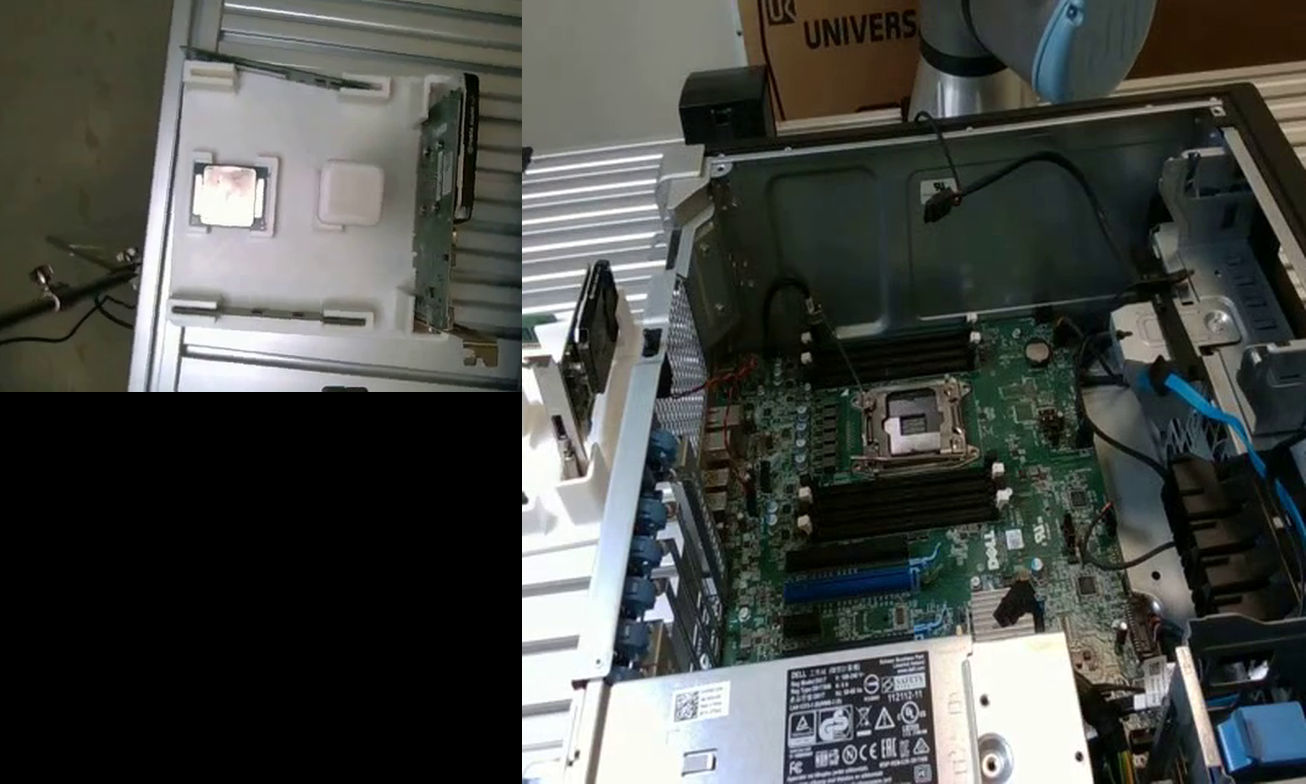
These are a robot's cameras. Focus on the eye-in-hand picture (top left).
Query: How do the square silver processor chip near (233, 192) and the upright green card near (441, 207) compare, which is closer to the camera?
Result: The upright green card.
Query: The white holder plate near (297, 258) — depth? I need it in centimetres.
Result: 35.3 cm.
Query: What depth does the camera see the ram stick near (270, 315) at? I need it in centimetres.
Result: 33.8 cm.
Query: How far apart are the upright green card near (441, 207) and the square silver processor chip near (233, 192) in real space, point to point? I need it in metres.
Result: 0.142 m.
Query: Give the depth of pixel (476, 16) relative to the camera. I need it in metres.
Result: 0.363 m.
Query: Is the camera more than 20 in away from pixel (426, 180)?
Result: No.
